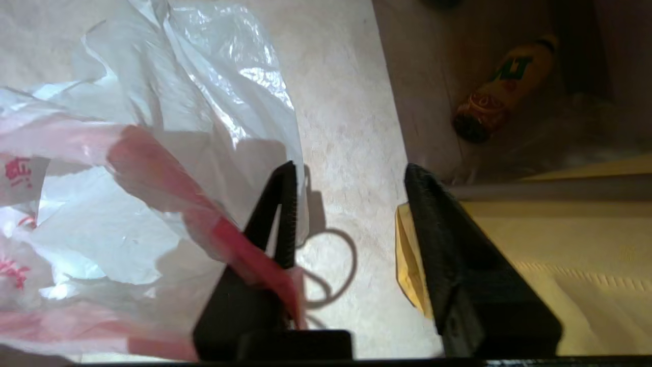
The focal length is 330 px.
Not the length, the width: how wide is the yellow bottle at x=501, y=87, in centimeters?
Around 5.3 centimeters across.
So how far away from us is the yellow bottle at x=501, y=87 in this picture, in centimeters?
I'd estimate 43.4 centimeters.
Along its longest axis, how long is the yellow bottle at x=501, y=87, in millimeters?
199 millimeters.
